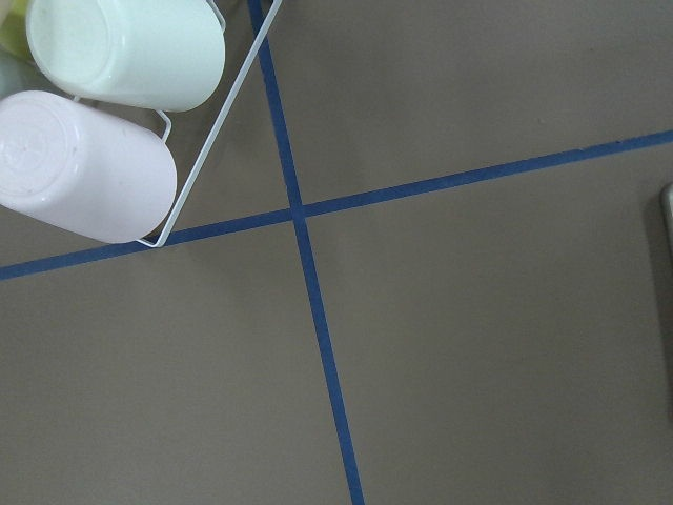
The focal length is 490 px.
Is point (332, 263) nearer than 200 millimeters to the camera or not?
no
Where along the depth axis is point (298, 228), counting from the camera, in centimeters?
40.7
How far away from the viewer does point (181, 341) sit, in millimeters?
407
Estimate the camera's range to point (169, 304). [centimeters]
40.7
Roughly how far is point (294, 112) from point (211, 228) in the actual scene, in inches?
4.7
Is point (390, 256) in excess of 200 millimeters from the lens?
yes
